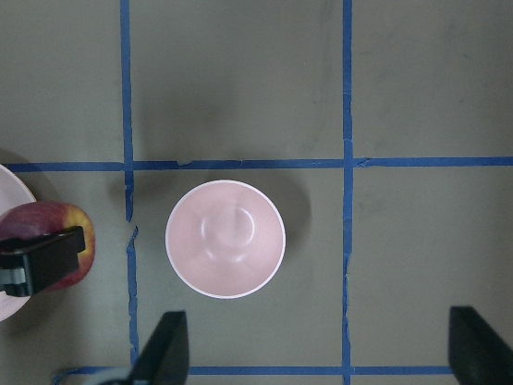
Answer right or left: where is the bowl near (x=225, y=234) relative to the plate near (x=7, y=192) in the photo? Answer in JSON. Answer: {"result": "right"}
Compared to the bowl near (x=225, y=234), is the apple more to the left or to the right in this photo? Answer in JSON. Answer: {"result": "left"}
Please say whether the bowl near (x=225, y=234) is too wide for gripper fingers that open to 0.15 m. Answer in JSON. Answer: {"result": false}
